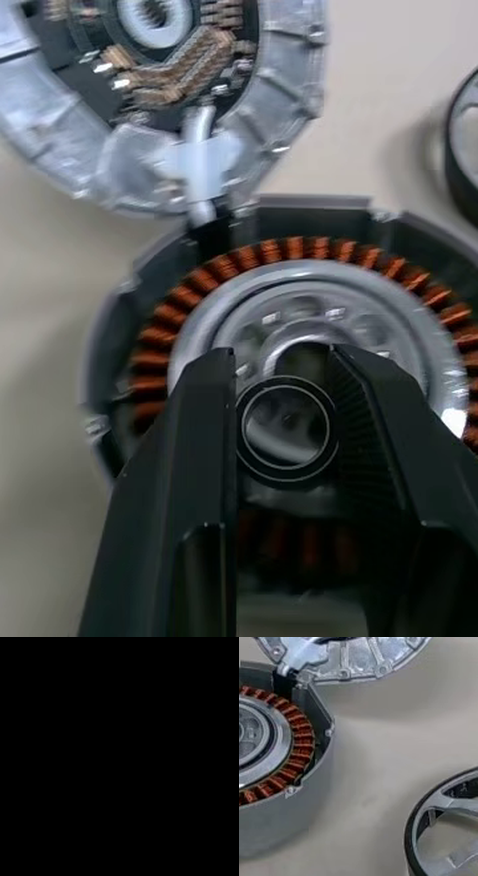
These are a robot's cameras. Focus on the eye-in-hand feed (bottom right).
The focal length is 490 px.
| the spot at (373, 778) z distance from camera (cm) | 21.2 |
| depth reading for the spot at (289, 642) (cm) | 21.4 |
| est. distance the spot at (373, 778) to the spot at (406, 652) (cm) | 5.4 |
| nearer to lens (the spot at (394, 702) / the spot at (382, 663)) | spot at (382, 663) |
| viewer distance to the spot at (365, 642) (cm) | 21.0 |
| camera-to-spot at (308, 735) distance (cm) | 19.5 |
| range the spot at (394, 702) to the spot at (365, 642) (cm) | 5.0 |
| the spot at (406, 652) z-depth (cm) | 20.5 |
